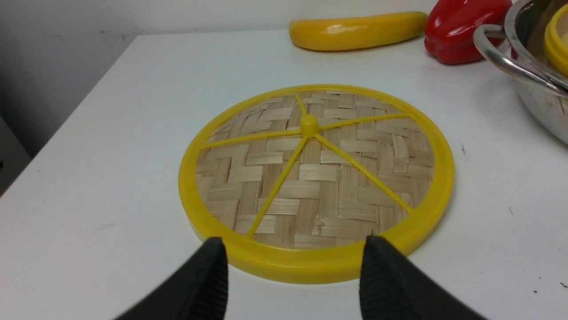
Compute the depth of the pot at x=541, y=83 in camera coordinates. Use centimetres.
Somewhere near 28.8 cm.
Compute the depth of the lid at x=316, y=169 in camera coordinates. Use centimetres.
Somewhere near 29.7 cm.
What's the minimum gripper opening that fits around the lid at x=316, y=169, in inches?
roughly 8.0 in
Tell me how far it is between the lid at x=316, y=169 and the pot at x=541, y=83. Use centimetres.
About 17.2 cm apart.
